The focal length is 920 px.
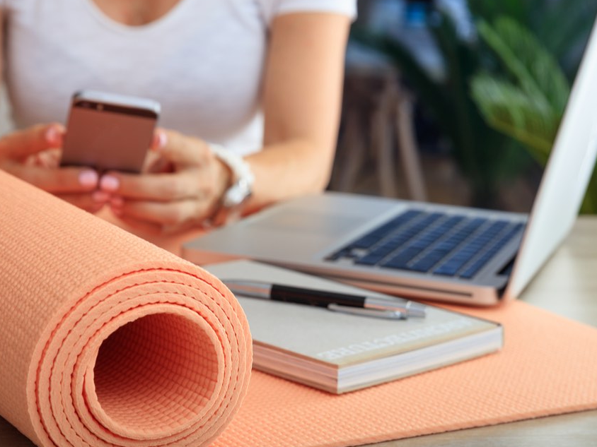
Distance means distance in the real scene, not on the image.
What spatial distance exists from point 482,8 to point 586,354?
3.18 m

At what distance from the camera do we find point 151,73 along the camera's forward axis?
1326 mm

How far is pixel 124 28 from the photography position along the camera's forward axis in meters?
1.31

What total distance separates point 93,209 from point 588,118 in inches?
18.2

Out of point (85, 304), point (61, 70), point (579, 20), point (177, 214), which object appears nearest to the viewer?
point (85, 304)

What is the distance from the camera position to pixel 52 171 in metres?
0.86

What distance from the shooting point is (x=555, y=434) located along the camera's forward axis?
1.65 feet

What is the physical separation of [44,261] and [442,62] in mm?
3748

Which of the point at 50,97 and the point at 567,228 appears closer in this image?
the point at 567,228

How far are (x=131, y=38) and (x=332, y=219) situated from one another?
1.71 feet

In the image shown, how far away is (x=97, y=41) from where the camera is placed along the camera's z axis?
1.31 metres

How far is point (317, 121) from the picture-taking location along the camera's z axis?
1.29 m

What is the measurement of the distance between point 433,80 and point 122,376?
11.9 ft

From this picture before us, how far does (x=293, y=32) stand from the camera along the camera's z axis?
1.29 meters

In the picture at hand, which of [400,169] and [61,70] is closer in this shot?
[61,70]

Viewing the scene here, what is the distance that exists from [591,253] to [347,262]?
0.33 meters

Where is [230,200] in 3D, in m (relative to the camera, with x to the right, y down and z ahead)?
(-0.07, -0.02, 1.00)

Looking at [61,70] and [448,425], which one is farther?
[61,70]

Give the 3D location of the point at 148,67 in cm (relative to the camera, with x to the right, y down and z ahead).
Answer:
(-22, -22, 132)

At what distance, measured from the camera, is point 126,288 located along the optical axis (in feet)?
1.33

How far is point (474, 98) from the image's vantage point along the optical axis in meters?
3.51

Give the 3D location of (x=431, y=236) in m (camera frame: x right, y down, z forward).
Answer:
(0.13, 0.01, 0.87)

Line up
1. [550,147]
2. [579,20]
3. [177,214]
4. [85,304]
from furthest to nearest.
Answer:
1. [579,20]
2. [550,147]
3. [177,214]
4. [85,304]
